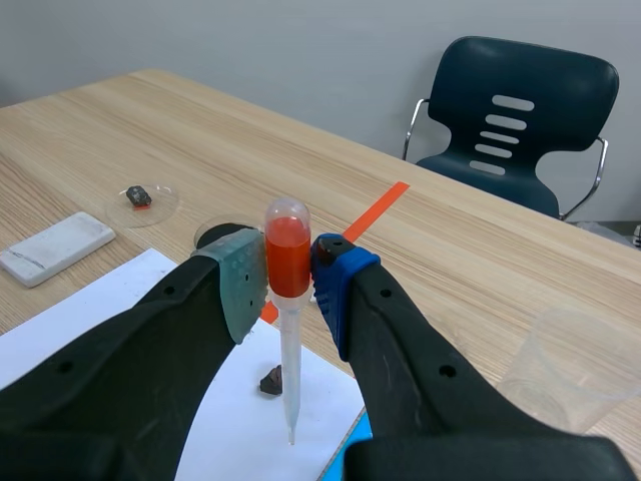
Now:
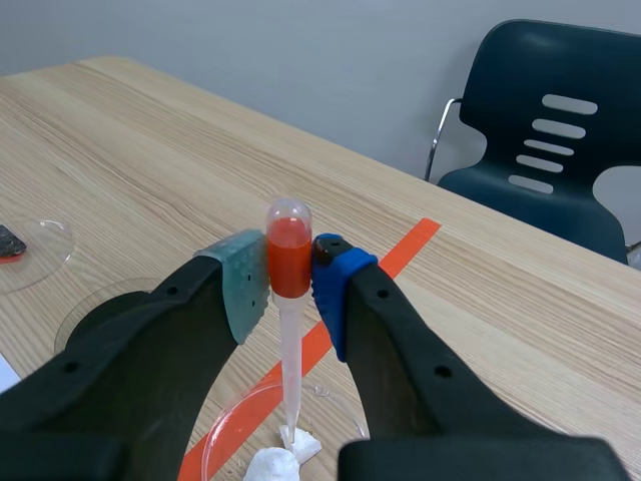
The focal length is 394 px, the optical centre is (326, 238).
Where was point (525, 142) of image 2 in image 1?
[480, 134]
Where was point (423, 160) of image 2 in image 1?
[399, 148]
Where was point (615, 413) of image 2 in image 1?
[501, 275]
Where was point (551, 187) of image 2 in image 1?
[503, 170]
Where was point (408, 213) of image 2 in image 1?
[388, 179]
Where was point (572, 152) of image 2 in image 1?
[517, 141]
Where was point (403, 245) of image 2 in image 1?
[385, 196]
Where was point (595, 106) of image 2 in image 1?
[532, 104]
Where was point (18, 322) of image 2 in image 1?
[164, 239]
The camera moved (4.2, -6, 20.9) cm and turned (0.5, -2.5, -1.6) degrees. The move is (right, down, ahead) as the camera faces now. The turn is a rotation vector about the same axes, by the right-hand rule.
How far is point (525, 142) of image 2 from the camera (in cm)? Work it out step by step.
In image 1: (480, 134)
Lens distortion: small
Without the rotation = (480, 134) rotated by (-0.5, 2.5, 1.6) degrees = (503, 140)
Parallax in x = 503 - 525 = -22 px
Pixels from centre = 503 - 326 = 177 px
Depth = (focal length * move right - pixels from centre * move ahead) / parallax = (394 * 4.2 - 177 * 20.9) / (-22) = (1654.8 - 3699.3) / (-22) = -2044.5 / (-22) = 92.9 cm
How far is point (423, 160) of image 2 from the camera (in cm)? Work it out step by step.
In image 1: (399, 148)
Lens distortion: small
Without the rotation = (399, 148) rotated by (-0.5, 2.5, 1.6) degrees = (419, 153)
Parallax in y = 153 - 160 = -7 px, too small to triangulate
Depth by eye ~ 111.6 cm
